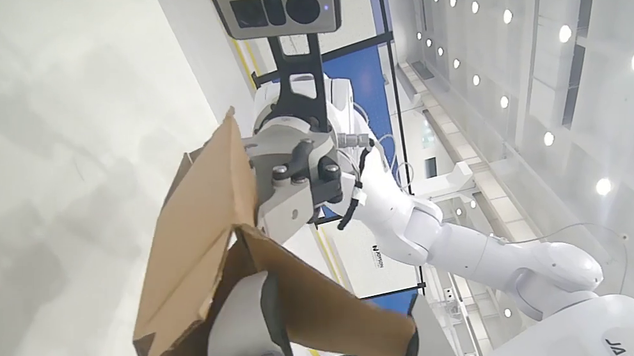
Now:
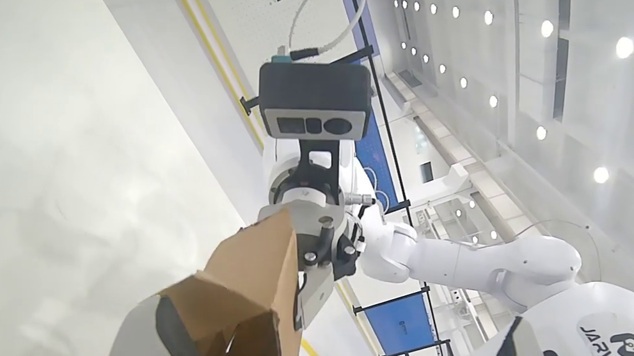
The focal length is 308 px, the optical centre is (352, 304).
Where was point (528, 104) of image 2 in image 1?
[538, 108]
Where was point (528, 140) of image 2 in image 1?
[534, 145]
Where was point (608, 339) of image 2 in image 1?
[633, 354]
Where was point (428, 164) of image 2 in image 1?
[433, 159]
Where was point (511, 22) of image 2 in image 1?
[530, 24]
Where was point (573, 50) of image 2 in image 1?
[589, 59]
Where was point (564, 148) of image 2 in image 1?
[570, 156]
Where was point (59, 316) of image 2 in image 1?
[69, 287]
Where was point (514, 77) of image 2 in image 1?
[527, 79]
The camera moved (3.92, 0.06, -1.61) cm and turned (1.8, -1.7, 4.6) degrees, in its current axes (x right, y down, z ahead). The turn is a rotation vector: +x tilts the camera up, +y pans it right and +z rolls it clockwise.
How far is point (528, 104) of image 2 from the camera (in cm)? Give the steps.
Same point in image 1: (538, 108)
Lens distortion: too large to triangulate
Depth by eye ≈ 435.6 cm
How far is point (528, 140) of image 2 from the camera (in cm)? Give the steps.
Same point in image 1: (534, 145)
Lens distortion: too large to triangulate
Depth by eye ≈ 465.5 cm
